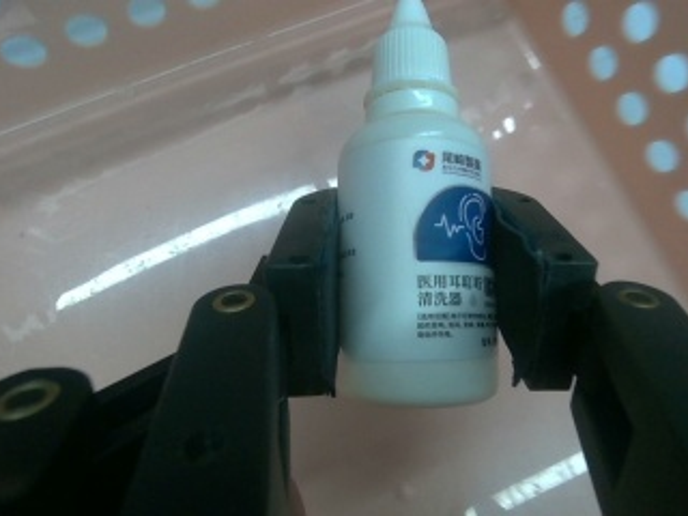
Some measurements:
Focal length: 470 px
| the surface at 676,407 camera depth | 4.9cm |
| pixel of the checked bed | Not visible |
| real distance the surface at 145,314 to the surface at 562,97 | 13.7cm |
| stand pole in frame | False |
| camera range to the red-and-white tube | Not found |
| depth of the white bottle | 8.1cm |
